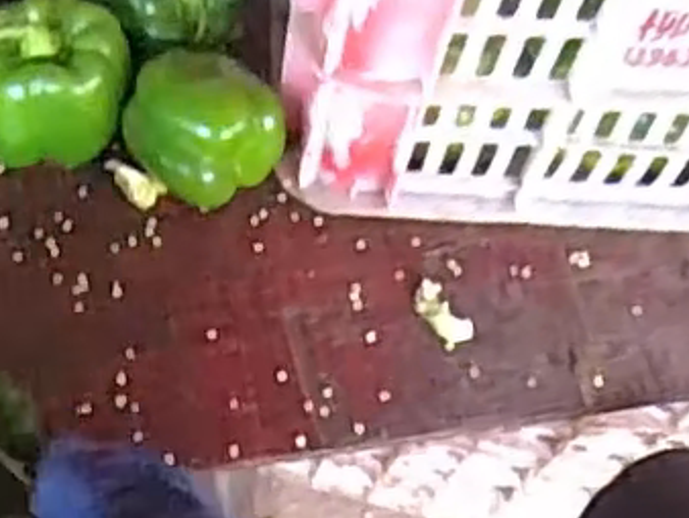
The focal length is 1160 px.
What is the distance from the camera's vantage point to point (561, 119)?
21.59 inches

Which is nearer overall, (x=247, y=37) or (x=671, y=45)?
(x=671, y=45)

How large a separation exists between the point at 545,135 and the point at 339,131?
9.5 cm

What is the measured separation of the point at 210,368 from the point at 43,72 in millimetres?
163

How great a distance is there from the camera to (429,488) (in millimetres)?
849

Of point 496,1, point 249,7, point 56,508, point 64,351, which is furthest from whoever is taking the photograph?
point 249,7

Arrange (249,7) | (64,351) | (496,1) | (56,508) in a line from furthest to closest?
(249,7)
(64,351)
(496,1)
(56,508)

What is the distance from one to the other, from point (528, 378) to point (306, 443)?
11.1cm

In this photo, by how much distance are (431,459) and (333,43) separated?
0.38 metres

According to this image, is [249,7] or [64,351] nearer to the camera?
[64,351]

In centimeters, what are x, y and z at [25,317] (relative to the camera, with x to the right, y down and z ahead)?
(-15.4, 2.8, 54.8)

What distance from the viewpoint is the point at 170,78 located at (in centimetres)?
55.1

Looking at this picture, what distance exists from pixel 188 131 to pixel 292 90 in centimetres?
5.6

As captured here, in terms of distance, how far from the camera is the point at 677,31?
511mm

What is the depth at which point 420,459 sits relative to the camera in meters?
0.81

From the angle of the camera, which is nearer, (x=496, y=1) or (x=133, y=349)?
(x=496, y=1)

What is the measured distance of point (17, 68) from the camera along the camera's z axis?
0.54 meters

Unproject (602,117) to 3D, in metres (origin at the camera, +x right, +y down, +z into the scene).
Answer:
(0.116, -0.066, 0.555)

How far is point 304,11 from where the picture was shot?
525 millimetres

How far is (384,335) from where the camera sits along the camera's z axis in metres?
0.57

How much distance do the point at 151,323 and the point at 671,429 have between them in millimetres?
305

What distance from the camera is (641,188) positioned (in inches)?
23.82

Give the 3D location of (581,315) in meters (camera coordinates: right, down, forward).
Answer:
(0.114, 0.027, 0.595)
